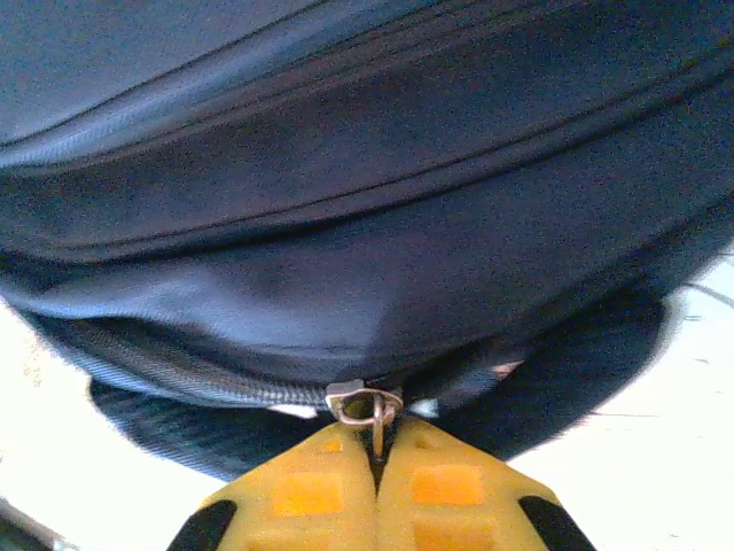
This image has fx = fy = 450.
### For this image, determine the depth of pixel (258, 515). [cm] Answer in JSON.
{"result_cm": 6}

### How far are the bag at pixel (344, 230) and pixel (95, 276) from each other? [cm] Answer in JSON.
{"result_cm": 6}

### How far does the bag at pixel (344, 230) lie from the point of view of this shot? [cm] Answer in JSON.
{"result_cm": 9}

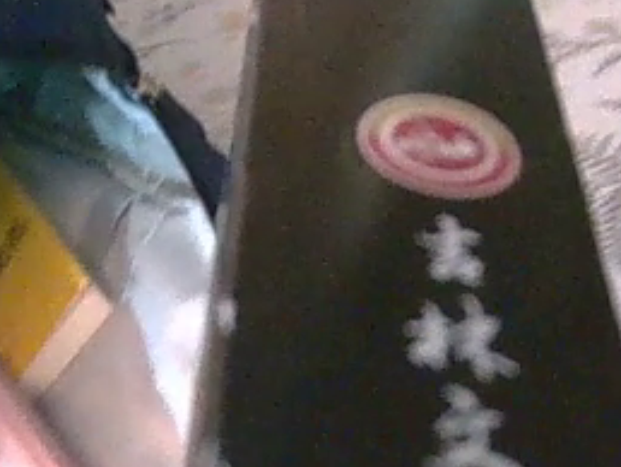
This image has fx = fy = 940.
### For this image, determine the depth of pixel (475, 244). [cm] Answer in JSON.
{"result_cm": 7}

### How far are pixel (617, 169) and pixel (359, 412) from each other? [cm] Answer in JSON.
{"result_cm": 38}

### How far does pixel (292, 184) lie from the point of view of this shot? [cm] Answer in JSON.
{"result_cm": 8}

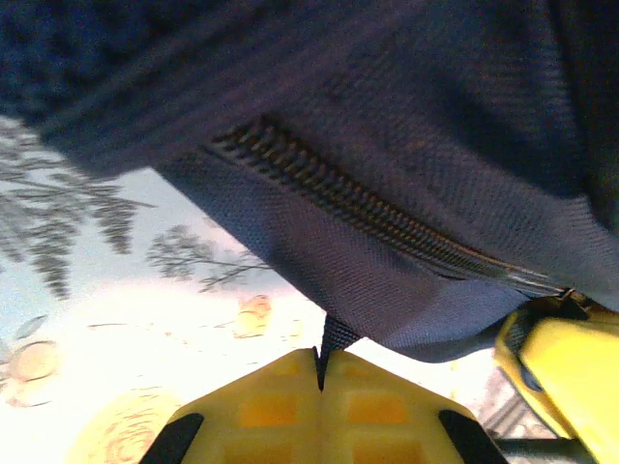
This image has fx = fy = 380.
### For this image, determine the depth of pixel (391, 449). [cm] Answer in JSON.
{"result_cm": 6}

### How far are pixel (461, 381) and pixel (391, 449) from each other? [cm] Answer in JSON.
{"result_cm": 34}

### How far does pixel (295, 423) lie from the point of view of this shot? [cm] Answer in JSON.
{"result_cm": 6}

